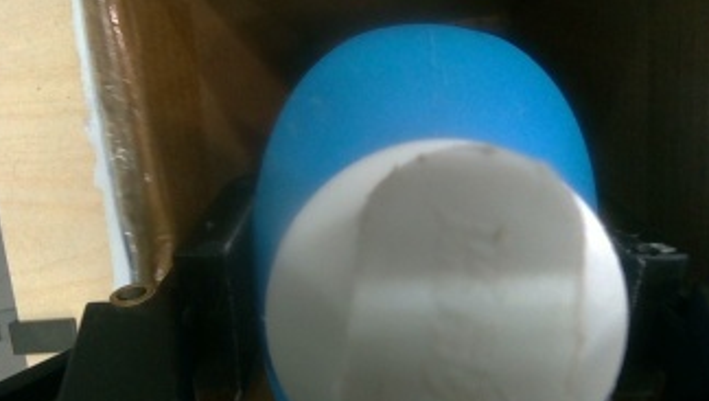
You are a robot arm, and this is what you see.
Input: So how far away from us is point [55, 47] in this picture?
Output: 250 millimetres
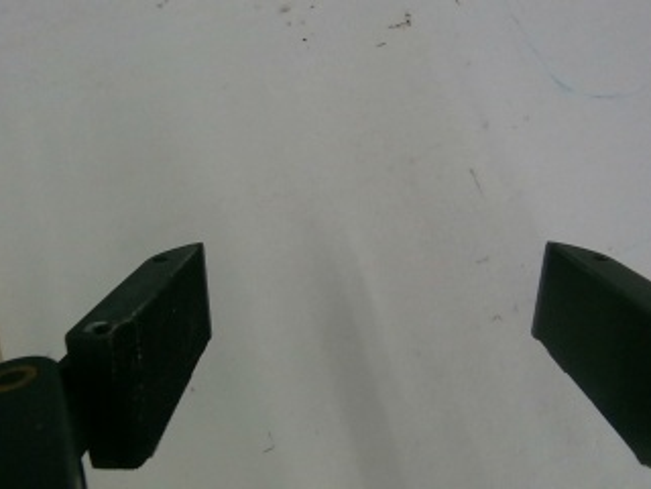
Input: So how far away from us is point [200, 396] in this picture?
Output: 196 millimetres
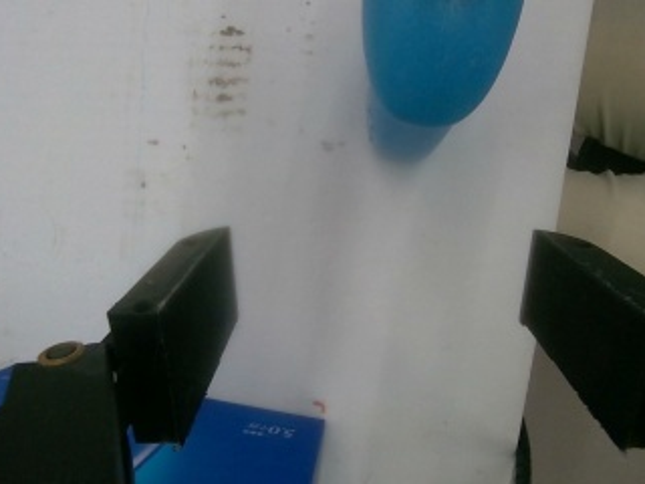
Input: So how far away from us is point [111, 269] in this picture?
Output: 328 millimetres
